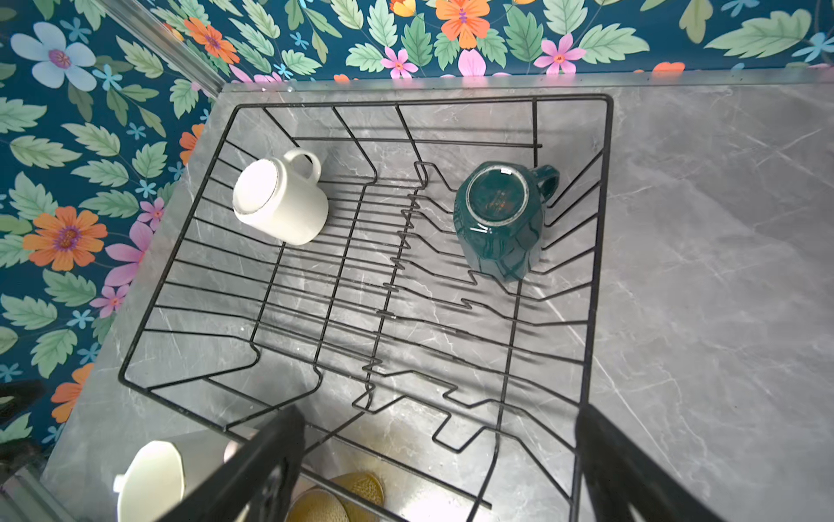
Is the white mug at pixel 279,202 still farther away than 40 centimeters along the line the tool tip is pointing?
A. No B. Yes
A
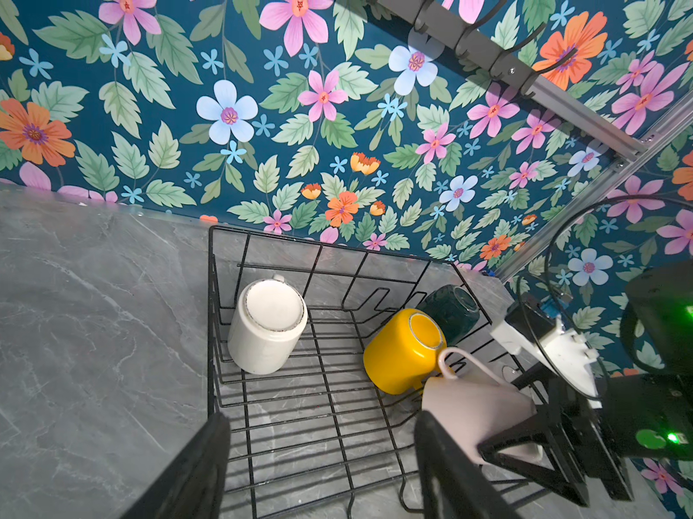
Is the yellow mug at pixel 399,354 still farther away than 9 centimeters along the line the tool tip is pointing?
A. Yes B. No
A
